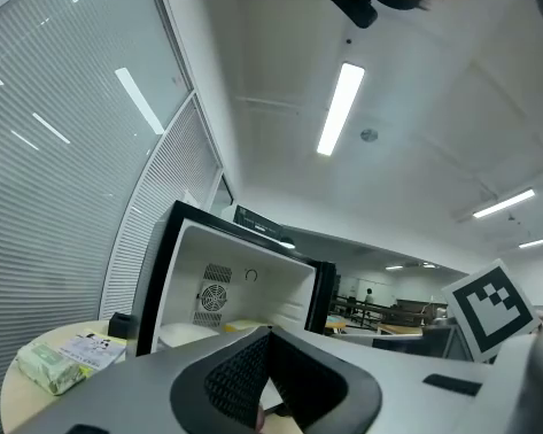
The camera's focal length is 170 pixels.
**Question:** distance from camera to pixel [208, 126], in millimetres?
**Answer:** approximately 1609 mm

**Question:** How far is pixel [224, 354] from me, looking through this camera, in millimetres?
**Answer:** approximately 64 mm

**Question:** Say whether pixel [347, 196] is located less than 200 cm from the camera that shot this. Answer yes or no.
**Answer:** no

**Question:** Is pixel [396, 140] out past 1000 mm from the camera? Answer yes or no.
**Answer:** yes

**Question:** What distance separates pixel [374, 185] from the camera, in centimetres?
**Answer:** approximately 294.6 cm

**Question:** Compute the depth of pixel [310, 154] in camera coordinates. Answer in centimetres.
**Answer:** approximately 289.0 cm

